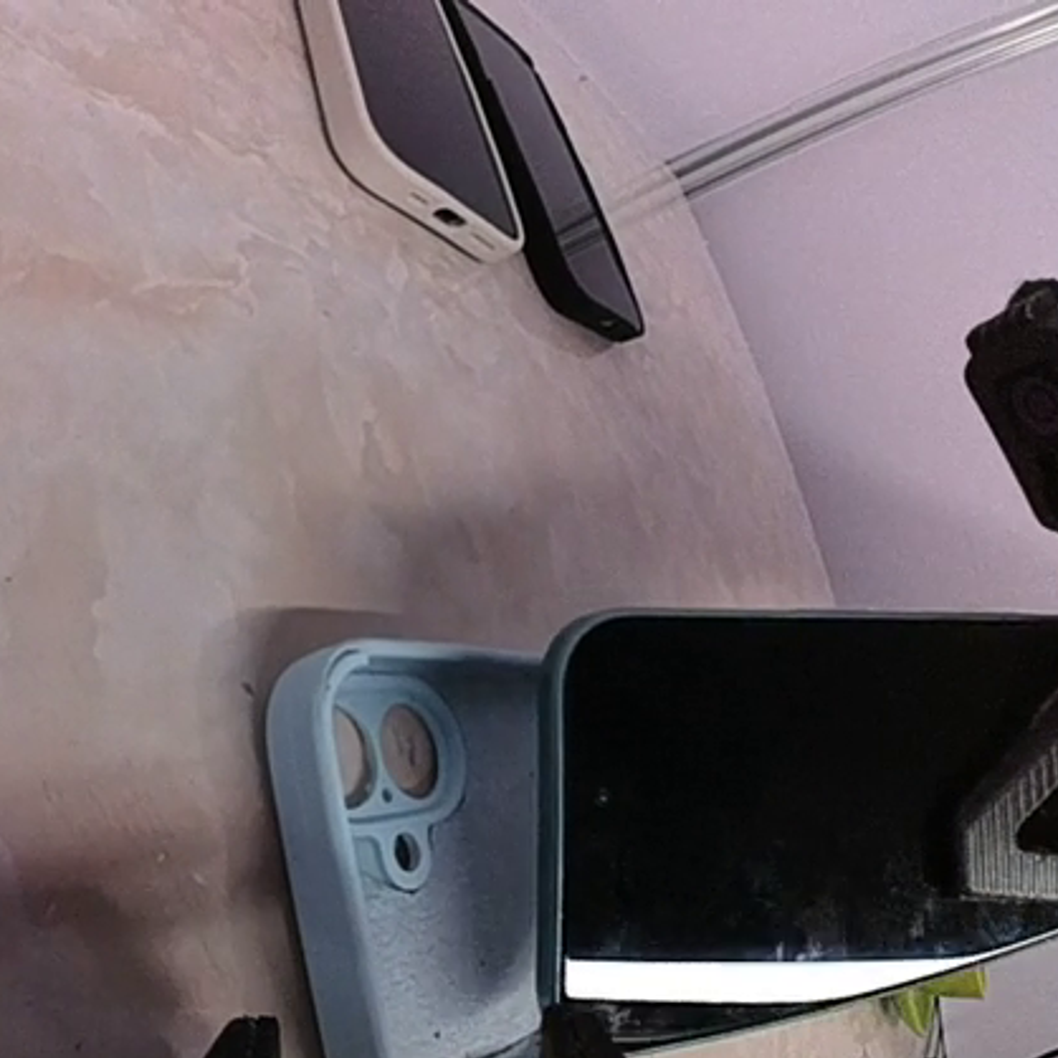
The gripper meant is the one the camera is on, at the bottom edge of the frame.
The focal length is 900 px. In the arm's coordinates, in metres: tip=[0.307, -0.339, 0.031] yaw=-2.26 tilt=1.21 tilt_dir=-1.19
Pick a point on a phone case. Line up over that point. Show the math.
Phone case: at (360, 150)
Going straight down, the gripper lands at: (266, 1051)
Offset right in the image ≈ 0.003 m
Offset up in the image ≈ 0.189 m
Image right, in the arm's axes = (cos(yaw), sin(yaw)) = (cos(-2.26), sin(-2.26)) = (-0.636, -0.772)
Image up, in the arm's axes = (-sin(yaw), cos(yaw)) = (0.772, -0.636)
Move = offset right × image right + offset up × image up = 0.003 × (-0.636, -0.772) + 0.189 × (0.772, -0.636) = (0.144, -0.123) m
Goal = tip + move = (0.307, -0.339) + (0.144, -0.123) = (0.451, -0.462) m
Distance to move = √(0.144² + (-0.123)²) = 0.189 m
Lined up already (within 0.02 m)? 0.189 ≥ 0.02, so no
